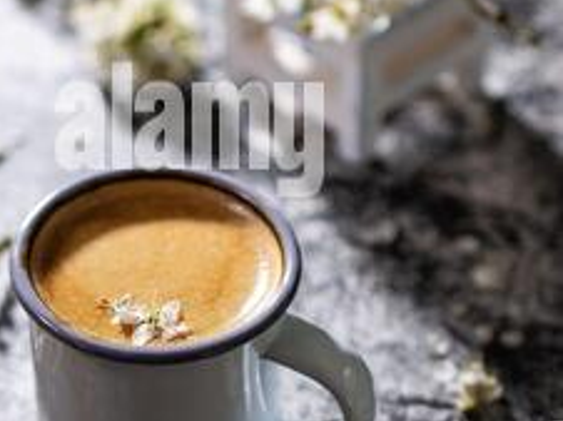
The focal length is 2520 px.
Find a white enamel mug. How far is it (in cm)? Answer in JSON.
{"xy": [185, 389], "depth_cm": 62.7}
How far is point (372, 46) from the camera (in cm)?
74.6
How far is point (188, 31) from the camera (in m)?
0.799
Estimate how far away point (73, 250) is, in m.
0.656
